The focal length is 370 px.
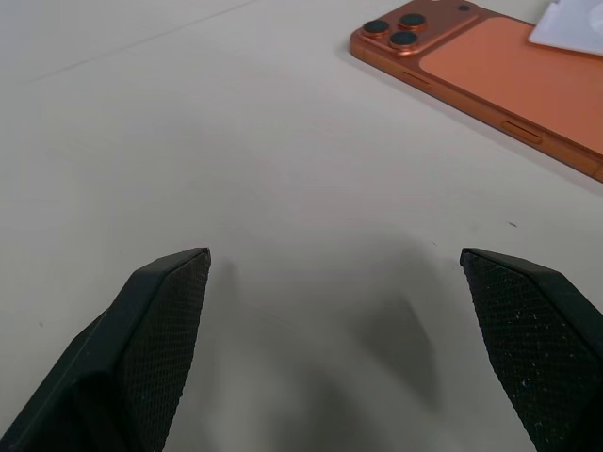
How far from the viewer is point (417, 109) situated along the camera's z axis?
0.170 m

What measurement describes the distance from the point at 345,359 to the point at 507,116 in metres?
0.121

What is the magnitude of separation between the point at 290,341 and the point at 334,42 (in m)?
0.174

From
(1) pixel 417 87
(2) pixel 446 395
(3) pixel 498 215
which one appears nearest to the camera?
(2) pixel 446 395

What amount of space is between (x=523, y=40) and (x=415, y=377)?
17.8 cm

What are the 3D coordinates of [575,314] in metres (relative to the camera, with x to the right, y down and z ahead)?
(0.046, 0.015, 0.062)

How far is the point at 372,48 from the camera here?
19.1 centimetres

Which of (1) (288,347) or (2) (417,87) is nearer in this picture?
(1) (288,347)

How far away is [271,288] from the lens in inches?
4.55

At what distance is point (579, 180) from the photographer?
13.6cm

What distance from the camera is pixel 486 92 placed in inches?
6.33

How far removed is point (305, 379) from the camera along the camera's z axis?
10.0cm

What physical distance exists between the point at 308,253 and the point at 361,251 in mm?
17

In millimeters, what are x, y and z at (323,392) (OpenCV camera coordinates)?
(6, 44, 99)

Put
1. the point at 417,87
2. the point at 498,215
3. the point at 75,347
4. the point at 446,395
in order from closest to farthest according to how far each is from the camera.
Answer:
the point at 75,347
the point at 446,395
the point at 498,215
the point at 417,87

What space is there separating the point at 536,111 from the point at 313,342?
13.0 centimetres

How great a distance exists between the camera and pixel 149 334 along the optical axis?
2.49 inches

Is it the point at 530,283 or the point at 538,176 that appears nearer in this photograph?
the point at 530,283

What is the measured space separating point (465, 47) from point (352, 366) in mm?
167

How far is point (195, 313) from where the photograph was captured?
8.8cm

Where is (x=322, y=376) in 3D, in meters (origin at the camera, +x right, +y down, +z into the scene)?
(0.006, 0.040, 0.101)

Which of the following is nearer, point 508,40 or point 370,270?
point 370,270

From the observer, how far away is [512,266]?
0.079 metres
